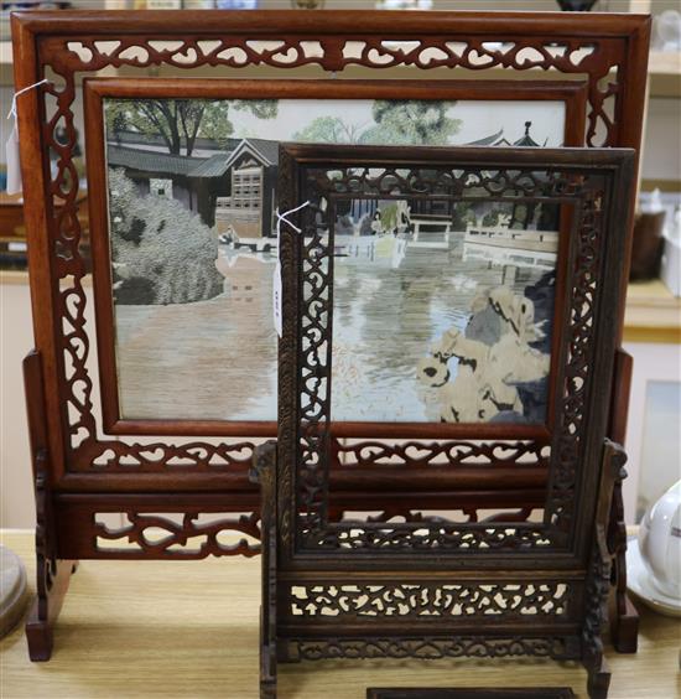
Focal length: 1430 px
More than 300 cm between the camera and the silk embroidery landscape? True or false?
False
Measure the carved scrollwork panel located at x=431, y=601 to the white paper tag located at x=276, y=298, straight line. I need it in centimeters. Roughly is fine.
29 cm
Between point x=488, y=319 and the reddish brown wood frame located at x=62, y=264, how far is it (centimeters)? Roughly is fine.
36 cm
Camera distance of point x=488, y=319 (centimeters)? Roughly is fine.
121 cm
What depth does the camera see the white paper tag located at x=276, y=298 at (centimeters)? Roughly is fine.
115 cm
